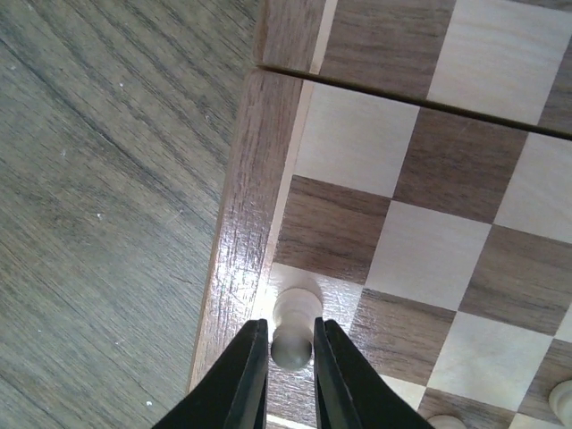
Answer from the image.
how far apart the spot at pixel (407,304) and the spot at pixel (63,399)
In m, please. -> Approximately 0.175 meters.
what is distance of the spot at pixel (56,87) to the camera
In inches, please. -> Approximately 5.4 inches.
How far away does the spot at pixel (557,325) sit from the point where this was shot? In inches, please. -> Approximately 4.2 inches.
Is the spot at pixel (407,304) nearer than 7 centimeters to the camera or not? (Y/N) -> N.
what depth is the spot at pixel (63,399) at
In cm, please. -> Approximately 17.3 centimeters.
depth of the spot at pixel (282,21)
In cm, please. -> Approximately 9.8 centimeters.
